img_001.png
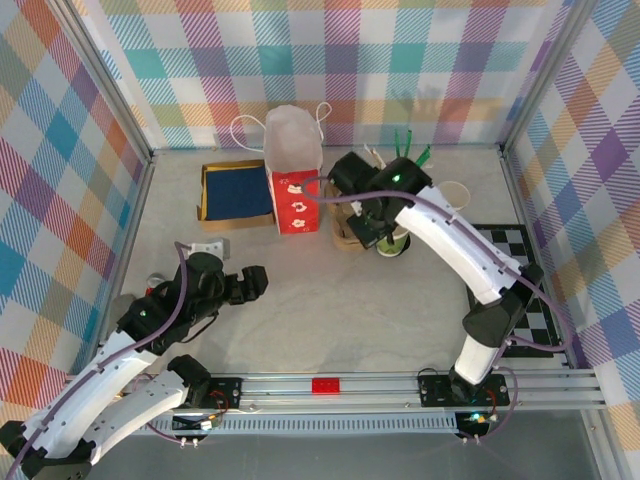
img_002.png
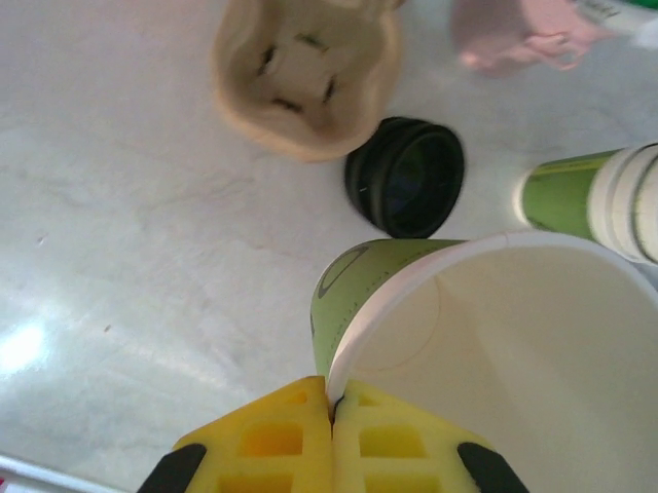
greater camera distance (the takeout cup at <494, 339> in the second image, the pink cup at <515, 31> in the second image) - The pink cup.
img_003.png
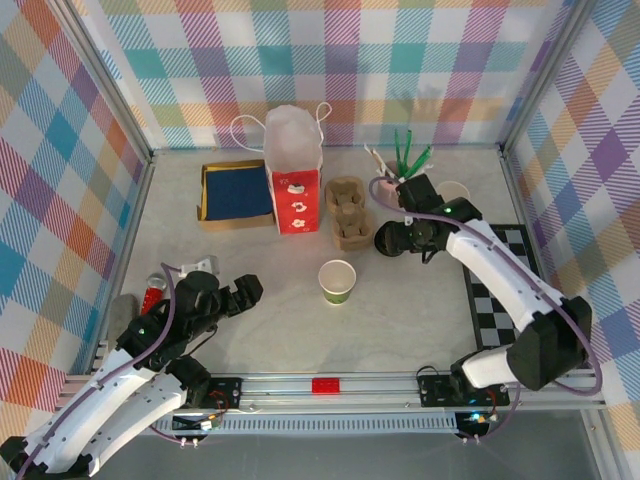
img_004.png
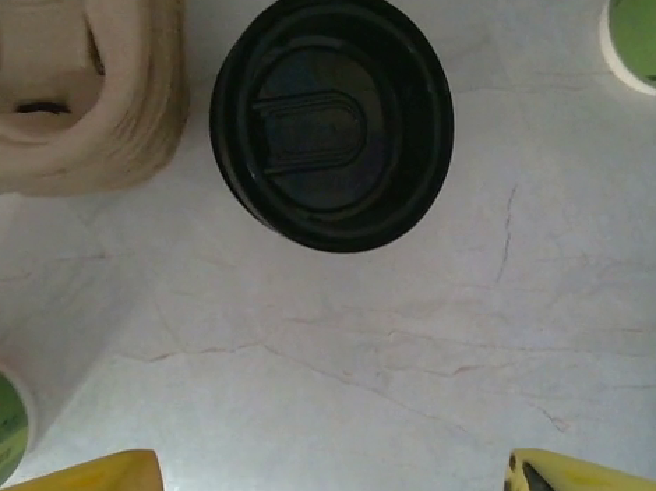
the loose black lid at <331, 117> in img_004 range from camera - 0.208 m.
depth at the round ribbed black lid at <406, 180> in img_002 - 0.316 m.
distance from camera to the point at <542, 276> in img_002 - 0.119 m.
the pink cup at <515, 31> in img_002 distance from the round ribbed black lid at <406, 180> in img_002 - 0.129 m.
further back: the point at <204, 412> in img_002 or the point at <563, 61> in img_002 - The point at <204, 412> in img_002.
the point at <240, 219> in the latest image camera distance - 0.253 m.
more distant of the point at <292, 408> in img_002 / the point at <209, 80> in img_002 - The point at <209, 80> in img_002.
